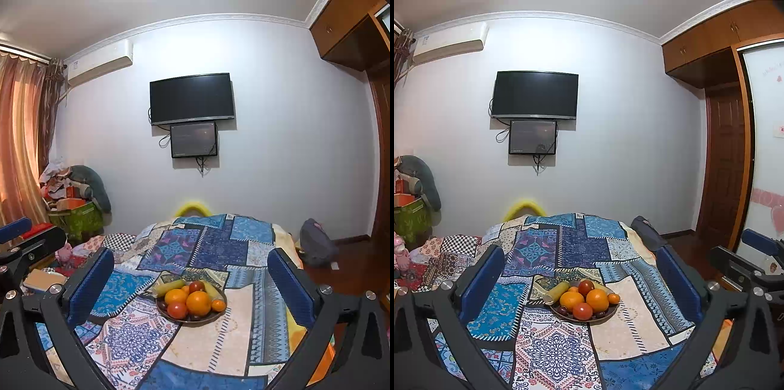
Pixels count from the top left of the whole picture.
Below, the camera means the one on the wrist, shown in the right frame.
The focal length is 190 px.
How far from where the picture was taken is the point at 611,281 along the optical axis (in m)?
0.564

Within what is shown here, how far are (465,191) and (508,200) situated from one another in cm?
42.6

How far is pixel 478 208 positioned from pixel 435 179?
1.748ft

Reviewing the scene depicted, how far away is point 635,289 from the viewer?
498 millimetres

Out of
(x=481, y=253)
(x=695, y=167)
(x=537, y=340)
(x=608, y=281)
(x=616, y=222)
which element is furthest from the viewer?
(x=695, y=167)

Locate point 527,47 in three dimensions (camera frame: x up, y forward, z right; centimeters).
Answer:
(140.7, 125.6, -57.0)

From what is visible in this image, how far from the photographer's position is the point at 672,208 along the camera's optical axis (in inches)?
84.21

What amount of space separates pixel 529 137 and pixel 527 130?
0.194 feet

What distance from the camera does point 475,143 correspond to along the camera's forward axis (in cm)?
133.7

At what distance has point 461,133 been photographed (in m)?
1.268

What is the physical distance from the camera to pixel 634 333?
0.338m

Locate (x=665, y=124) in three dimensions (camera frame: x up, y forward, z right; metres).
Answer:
(0.797, 1.854, 0.866)

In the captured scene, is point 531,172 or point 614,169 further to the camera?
point 614,169

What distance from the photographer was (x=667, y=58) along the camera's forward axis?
5.294ft

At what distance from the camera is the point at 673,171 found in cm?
202.0

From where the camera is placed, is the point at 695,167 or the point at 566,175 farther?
the point at 695,167

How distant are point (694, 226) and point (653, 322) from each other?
2.324m
